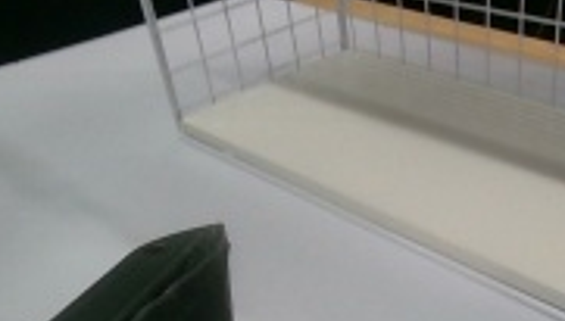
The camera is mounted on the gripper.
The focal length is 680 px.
Prompt: Which is at a greater distance from the camera, pixel (307, 191) or pixel (497, 76)?
Response: Pixel (497, 76)

Prompt: What distance is pixel (207, 260) from the camera at?
Response: Approx. 3.5 in

Prompt: whether pixel (379, 63) is farther from the viewer than pixel (251, 160)
Response: Yes

Prompt: What's the distance from my viewpoint to pixel (88, 250)?
Response: Approx. 14.7 in

Prompt: Let me know the depth of pixel (298, 169).
Response: Approx. 15.3 in

Prompt: Now find how far pixel (207, 260) is from pixel (379, 63).
Response: Approx. 17.3 in

